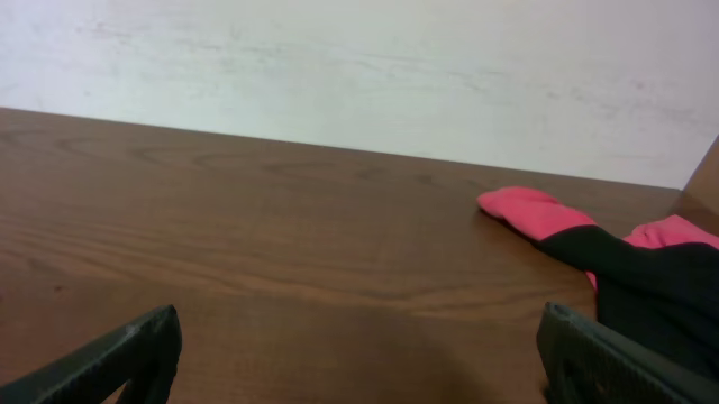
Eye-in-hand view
(1) Depth of the spot at x=211, y=51 from the viewer in inches? Return JSON.
Solution: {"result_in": 21.3}
(2) Depth of the spot at x=194, y=200 from the viewer in inches? Return JSON.
Solution: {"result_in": 16.9}
(3) Depth of the white wall at x=337, y=67 from the viewer in inches? Return JSON.
Solution: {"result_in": 21.2}
(4) Depth of the spot at x=291, y=23 from the viewer in inches? Return JSON.
Solution: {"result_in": 20.1}
(5) Depth of the spot at x=592, y=75 from the viewer in inches? Return JSON.
Solution: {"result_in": 20.3}
(6) Depth of the spot at x=378, y=45 from the viewer in inches? Return JSON.
Solution: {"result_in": 20.4}
(7) How far is the spot at x=297, y=117 from me, looking through this camera in inches? Return JSON.
Solution: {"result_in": 22.9}
(8) Tell me how far it is between the white wall at x=337, y=67 and the spot at x=194, y=200. (in inches) Return JSON.
Solution: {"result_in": 10.9}
